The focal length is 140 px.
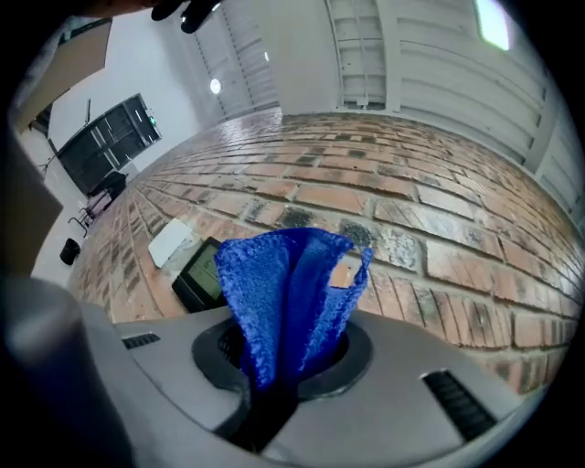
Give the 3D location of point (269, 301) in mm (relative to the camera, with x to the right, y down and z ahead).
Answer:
(-14, 40, 74)

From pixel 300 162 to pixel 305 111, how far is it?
0.855 metres

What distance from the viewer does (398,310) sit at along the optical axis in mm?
95

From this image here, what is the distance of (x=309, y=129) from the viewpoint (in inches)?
18.60

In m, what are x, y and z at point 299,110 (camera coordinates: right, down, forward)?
(0.045, -0.867, 0.798)

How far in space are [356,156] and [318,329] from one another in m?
0.326

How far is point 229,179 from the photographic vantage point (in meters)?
0.314

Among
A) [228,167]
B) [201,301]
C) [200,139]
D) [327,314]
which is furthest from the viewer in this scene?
[200,139]

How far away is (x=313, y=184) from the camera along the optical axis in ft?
0.752

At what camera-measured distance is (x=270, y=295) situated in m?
0.076

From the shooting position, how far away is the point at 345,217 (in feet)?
0.564

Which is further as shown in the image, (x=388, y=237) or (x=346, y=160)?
(x=346, y=160)

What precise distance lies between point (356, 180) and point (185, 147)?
6.651ft

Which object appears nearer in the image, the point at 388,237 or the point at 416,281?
the point at 416,281

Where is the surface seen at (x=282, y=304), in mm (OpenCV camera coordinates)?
(-6, 44, 77)

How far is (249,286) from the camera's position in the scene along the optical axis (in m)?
0.072

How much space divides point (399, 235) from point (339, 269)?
0.284 ft

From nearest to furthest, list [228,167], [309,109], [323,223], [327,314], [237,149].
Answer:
1. [327,314]
2. [323,223]
3. [228,167]
4. [237,149]
5. [309,109]

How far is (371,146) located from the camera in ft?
0.973

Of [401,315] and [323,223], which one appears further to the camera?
[323,223]

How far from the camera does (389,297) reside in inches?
4.11

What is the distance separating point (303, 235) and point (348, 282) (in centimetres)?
7.0

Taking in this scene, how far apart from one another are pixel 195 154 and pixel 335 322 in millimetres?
1041
